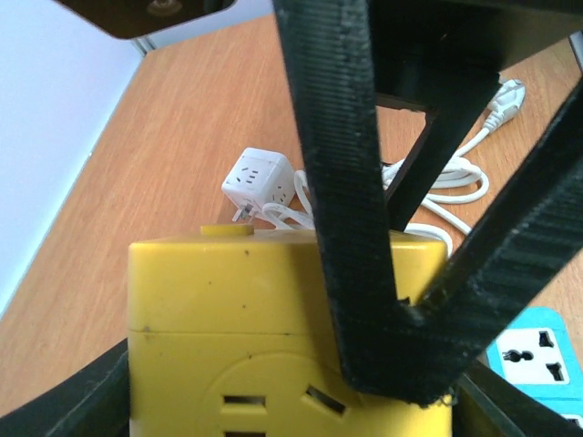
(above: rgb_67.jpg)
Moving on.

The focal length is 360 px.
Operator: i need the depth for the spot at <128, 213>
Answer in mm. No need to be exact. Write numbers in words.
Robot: five hundred three millimetres
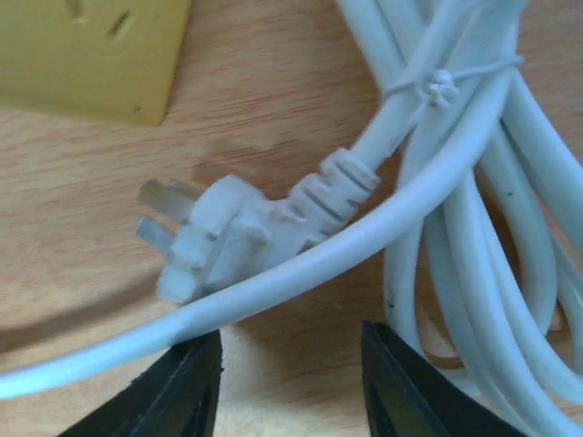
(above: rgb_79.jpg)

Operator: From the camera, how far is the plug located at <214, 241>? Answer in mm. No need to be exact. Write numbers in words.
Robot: seventy-nine millimetres
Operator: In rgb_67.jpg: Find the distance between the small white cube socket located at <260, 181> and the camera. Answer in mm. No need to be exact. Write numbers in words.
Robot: three hundred fifty-five millimetres
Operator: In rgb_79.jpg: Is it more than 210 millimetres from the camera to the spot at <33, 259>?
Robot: nope
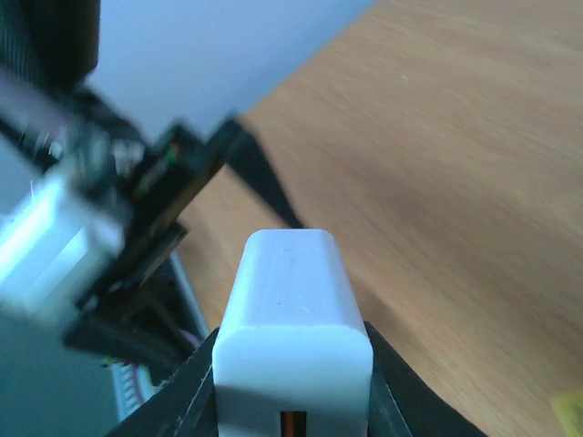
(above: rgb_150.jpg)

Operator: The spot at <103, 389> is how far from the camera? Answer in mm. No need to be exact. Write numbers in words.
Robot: four hundred twenty-seven millimetres
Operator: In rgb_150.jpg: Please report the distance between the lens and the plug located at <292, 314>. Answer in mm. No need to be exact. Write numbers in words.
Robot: sixty-eight millimetres
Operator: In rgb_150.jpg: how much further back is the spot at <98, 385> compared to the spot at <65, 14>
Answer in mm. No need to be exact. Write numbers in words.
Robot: two hundred eighty-two millimetres
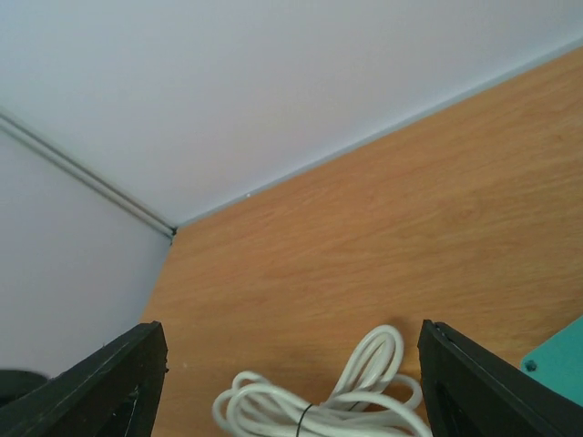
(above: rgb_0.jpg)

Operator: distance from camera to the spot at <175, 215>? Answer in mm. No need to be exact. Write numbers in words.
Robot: eight hundred twenty-seven millimetres
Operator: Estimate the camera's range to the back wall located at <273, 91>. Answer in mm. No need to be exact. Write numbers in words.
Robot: five hundred twenty millimetres
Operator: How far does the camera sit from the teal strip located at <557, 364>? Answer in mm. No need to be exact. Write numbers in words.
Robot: two hundred sixteen millimetres
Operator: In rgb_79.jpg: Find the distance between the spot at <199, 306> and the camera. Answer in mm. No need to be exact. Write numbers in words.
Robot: seventy-seven millimetres
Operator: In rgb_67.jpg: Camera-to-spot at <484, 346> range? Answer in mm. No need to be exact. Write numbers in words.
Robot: fifty-one millimetres
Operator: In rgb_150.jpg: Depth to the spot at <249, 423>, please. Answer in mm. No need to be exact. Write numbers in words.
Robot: fifty-one millimetres
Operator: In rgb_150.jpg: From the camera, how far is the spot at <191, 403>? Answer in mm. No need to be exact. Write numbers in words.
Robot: fifty-nine millimetres
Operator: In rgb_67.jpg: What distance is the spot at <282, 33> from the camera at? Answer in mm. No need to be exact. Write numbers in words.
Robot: thirty-nine millimetres
